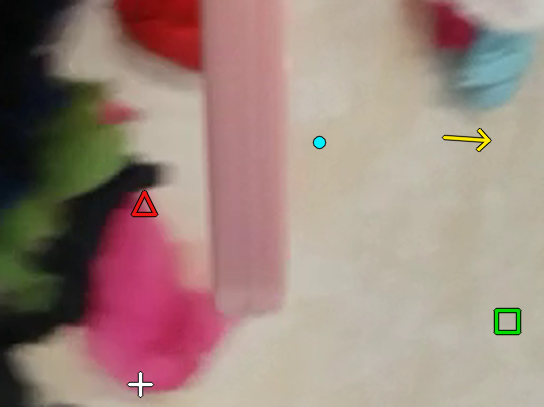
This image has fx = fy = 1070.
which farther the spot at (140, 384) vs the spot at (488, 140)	the spot at (488, 140)
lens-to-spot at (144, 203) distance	0.294 m
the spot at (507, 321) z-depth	0.483 m
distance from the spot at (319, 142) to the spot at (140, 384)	0.100 m
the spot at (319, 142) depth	0.352 m
